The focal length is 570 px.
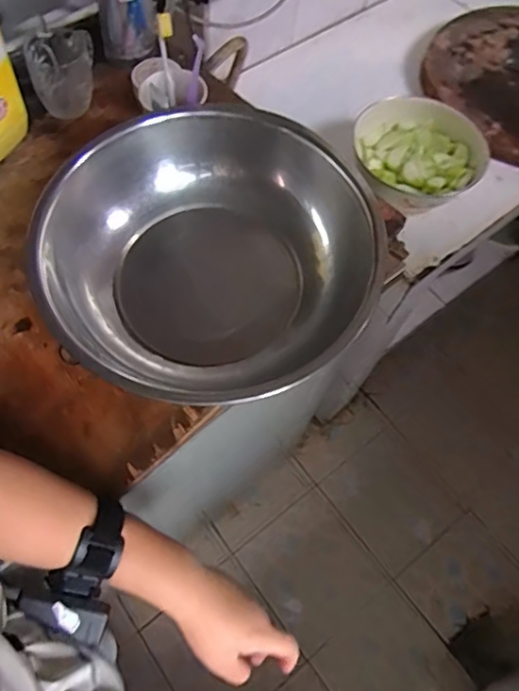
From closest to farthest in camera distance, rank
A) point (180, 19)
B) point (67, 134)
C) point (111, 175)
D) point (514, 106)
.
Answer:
point (111, 175), point (67, 134), point (180, 19), point (514, 106)

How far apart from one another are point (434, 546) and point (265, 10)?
1205 millimetres

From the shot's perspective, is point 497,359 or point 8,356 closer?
point 8,356

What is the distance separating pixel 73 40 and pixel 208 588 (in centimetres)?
66.2

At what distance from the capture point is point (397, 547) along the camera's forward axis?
1405mm

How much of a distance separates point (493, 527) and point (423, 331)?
1.709 feet

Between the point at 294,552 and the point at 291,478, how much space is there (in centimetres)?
16.3

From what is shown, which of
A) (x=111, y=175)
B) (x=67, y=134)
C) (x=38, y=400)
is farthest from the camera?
(x=67, y=134)

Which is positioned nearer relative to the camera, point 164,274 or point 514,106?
point 164,274

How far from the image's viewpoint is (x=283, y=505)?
140.5cm

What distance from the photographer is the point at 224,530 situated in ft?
4.47

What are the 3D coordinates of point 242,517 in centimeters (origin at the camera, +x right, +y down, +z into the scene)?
(-4.6, 39.5, 137.4)

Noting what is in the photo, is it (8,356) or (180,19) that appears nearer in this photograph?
(8,356)

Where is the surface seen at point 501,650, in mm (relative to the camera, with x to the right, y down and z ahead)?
(505, 639, 1329)

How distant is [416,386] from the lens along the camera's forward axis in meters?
1.60

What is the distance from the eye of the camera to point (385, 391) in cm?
157.0

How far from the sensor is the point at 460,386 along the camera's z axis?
1.62 meters

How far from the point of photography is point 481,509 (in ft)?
4.78

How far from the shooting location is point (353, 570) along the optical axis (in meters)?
1.37

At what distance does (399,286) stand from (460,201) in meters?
0.19

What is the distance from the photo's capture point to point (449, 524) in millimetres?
1439

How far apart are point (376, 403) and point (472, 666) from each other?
1.940 feet

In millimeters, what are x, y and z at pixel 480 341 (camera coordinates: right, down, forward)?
(626, -18, 1696)
